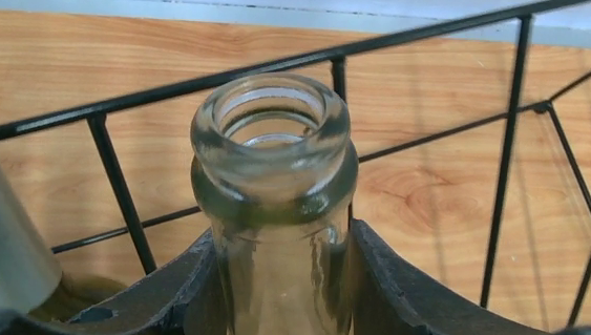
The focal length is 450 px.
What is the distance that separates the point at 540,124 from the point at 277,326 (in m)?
0.371

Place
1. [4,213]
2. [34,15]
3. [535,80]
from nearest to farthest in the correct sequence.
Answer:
[4,213] < [34,15] < [535,80]

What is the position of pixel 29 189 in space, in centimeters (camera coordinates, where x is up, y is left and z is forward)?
(-1.6, 19.5, 33.1)

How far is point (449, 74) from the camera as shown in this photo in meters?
0.412

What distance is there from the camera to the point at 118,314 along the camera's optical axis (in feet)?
0.240

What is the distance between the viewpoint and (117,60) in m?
0.367

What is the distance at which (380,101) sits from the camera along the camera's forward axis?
0.394 metres

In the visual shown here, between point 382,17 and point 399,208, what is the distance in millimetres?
186

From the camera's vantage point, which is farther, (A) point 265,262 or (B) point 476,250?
(B) point 476,250

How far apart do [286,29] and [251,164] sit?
322 millimetres

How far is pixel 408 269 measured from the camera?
100mm

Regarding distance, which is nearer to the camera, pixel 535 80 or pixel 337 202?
pixel 337 202

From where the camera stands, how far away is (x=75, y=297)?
0.157 metres

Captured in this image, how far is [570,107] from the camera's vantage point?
1.390 ft

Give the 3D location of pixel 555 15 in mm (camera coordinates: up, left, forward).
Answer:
(149, -254, 441)

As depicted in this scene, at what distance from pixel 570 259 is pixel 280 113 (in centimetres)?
37.1

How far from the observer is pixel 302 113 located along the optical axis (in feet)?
0.367

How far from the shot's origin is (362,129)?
1.261 feet

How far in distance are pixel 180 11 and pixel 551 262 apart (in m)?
0.384

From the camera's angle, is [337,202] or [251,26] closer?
[337,202]

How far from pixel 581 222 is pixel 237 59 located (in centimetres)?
33.0

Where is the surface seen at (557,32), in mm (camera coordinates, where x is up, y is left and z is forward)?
(137, -264, 455)

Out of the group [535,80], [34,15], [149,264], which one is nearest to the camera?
[149,264]
